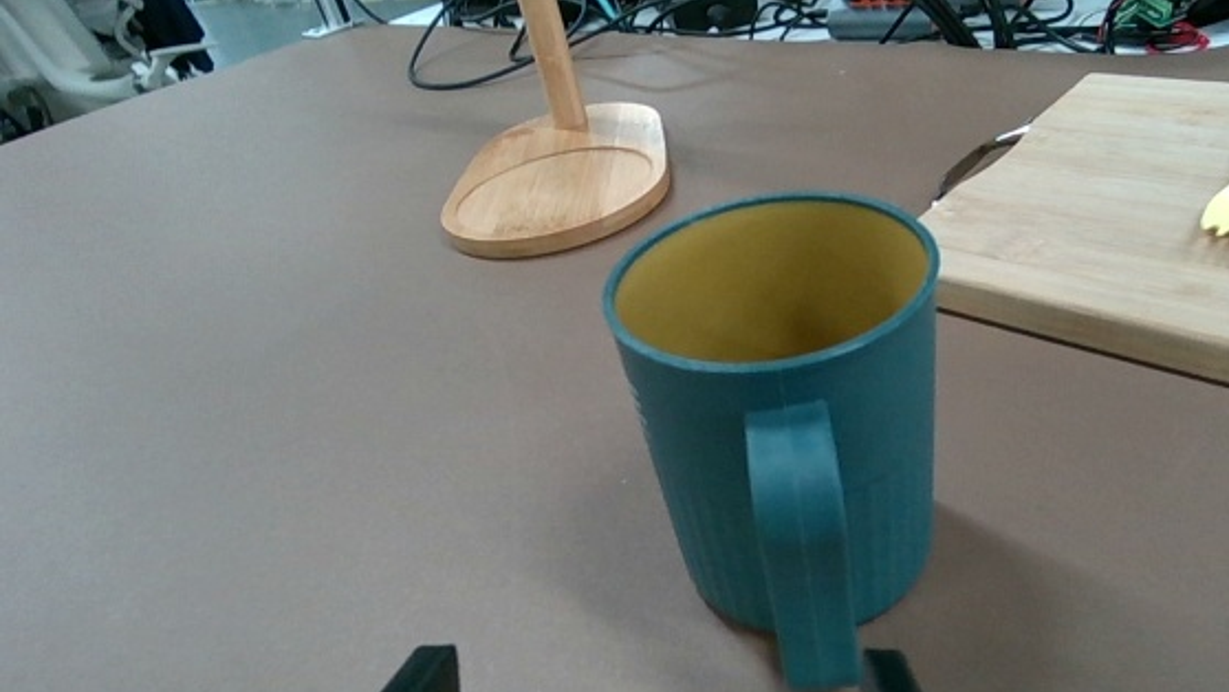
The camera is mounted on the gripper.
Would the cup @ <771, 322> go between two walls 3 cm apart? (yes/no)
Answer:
No.
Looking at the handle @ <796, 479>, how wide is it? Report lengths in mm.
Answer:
Roughly 18 mm.
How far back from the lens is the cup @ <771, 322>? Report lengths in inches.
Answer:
Roughly 10.3 in.
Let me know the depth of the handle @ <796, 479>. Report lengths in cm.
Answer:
Roughly 17.1 cm.
